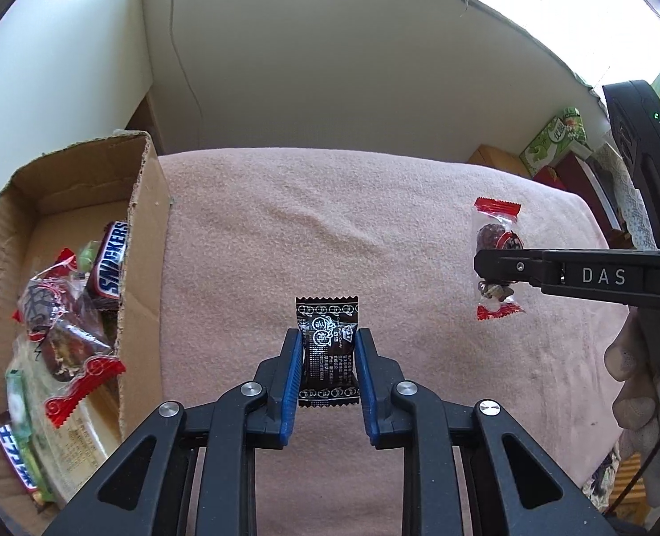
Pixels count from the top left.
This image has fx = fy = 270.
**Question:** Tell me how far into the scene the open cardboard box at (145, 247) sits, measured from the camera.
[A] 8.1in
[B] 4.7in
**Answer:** [B]

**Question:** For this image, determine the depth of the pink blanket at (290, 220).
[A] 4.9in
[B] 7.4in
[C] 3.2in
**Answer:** [B]

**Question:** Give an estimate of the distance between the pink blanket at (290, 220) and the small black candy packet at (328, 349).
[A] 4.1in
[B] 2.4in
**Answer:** [A]

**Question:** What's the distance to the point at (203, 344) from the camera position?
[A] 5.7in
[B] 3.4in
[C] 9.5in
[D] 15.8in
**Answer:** [A]

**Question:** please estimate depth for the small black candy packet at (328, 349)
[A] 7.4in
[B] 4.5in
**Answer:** [B]

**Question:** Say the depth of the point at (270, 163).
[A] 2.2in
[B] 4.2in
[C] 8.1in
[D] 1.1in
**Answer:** [C]

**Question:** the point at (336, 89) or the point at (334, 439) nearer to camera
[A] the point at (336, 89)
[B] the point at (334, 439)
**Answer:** [B]

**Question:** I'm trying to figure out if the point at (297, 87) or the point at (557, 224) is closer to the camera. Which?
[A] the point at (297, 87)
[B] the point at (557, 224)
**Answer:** [B]

